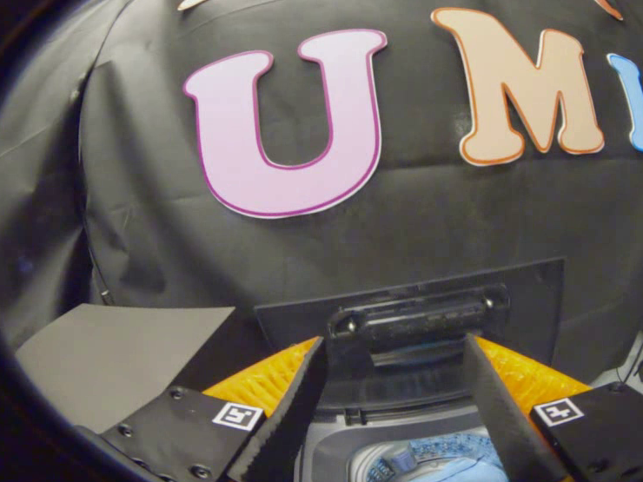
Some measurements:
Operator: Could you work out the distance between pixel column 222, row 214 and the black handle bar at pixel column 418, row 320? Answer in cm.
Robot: It comes to 31.6cm.
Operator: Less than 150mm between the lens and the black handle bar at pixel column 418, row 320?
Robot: no
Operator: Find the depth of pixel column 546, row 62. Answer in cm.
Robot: Roughly 25.9cm from the viewpoint.
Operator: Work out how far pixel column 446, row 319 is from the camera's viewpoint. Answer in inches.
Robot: I'd estimate 10.4in.
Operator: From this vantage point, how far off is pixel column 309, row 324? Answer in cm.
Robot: It's roughly 30.0cm from the lens.
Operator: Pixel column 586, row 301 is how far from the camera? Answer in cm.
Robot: Roughly 39.4cm.
